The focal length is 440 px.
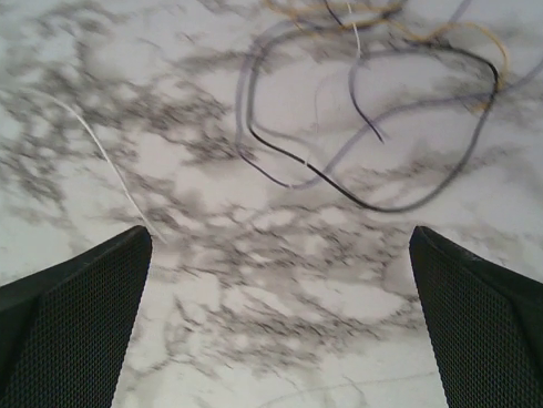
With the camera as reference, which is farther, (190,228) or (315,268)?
(190,228)

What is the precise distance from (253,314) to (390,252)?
114 millimetres

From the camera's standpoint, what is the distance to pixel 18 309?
8.0cm

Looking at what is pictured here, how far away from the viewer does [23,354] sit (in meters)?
0.081

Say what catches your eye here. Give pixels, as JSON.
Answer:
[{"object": "wires", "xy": [374, 61]}]

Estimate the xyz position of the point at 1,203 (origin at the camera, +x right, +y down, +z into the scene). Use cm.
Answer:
(-28.0, -0.1, 45.9)

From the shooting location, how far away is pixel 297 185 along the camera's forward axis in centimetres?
35.0

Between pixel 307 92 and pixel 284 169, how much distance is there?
0.229 ft

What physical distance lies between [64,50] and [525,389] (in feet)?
1.741

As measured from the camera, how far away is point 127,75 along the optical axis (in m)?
0.441

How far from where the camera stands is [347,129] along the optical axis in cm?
34.7

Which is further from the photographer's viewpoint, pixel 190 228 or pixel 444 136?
pixel 190 228

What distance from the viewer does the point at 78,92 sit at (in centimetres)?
46.0

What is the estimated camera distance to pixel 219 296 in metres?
0.351

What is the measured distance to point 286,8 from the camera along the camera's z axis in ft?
1.295

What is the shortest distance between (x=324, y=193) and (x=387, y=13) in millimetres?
165

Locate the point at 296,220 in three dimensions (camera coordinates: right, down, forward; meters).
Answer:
(0.020, 0.012, 0.344)

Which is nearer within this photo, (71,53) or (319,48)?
(319,48)
